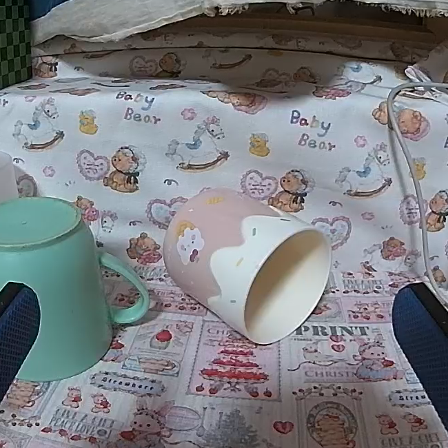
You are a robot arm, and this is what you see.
In this image, would the pink cup be right or left of the teal mug?

right

Is the pink cup narrow enough to go between the gripper's fingers at their full opening of 0.041 m?

no

